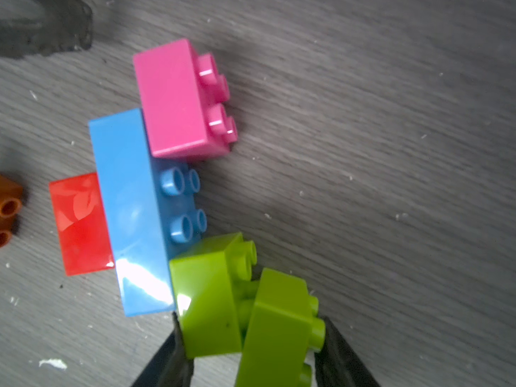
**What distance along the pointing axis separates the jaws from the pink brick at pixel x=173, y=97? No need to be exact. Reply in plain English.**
About 2 cm.

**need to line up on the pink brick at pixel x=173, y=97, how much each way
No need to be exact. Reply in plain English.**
3 cm left and 8 cm up.

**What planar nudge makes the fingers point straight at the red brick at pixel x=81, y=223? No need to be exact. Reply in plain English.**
I'd say 8 cm left and 3 cm up.

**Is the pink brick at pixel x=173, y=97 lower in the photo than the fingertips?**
No.

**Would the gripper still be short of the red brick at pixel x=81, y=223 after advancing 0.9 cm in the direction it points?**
yes

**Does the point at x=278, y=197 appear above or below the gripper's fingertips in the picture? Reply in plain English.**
The point at x=278, y=197 appears above the gripper's fingertips in the picture.

